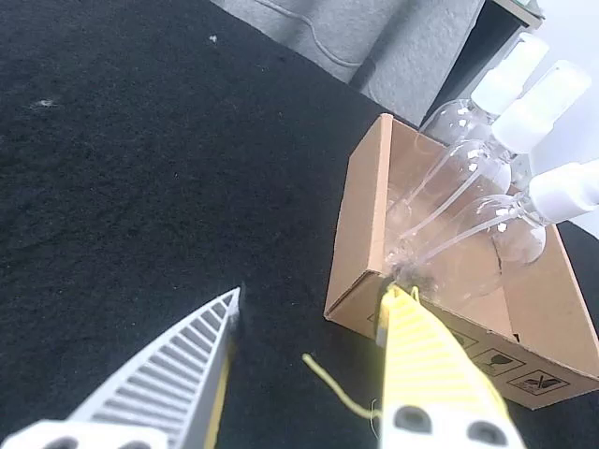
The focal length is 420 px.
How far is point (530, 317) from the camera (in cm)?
28.5
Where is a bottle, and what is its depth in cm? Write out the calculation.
Pixel: (496, 238)
Edges: (482, 199), (528, 264)
Size in the image = sqrt((528 - 482)^2 + (264 - 199)^2) = 80 px
Real size: about 3.7 cm
Distance from the camera = focal length * real size / size in the image = 420 * 3.7 / 80 = 19.4 cm
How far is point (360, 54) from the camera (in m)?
0.57
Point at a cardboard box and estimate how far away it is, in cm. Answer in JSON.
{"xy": [527, 334], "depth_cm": 28.1}
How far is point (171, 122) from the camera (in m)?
0.27
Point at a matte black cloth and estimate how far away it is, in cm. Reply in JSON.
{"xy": [173, 159], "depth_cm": 25.1}
